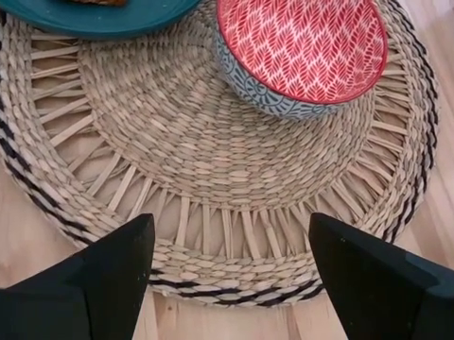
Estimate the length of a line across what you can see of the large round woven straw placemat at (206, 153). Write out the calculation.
True size: about 33.7 cm
Edges: (1, 153), (432, 153)
Size in pixels = 432 - 1 = 431 px
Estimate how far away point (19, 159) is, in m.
0.194
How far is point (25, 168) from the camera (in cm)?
19.3
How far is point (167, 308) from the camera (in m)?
0.192
